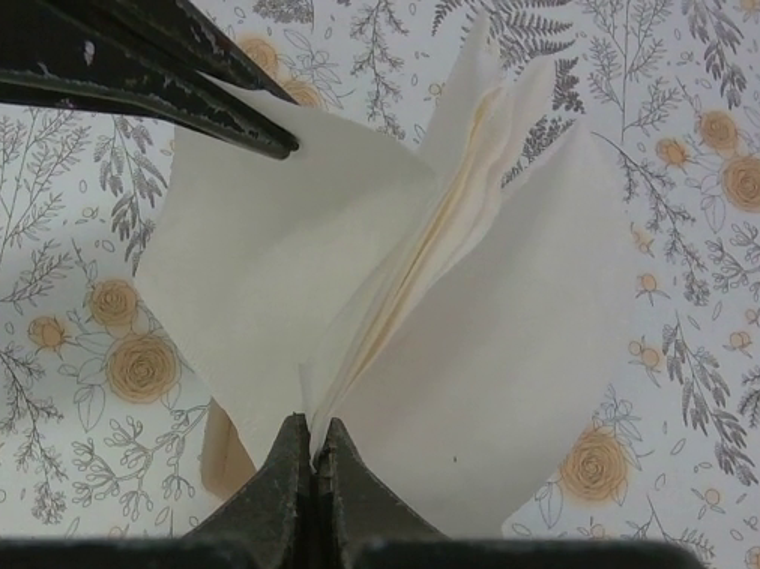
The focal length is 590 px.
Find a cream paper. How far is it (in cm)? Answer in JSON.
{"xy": [401, 270], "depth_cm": 12.5}
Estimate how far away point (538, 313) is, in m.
0.152
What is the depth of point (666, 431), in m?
0.351
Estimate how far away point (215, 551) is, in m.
0.035
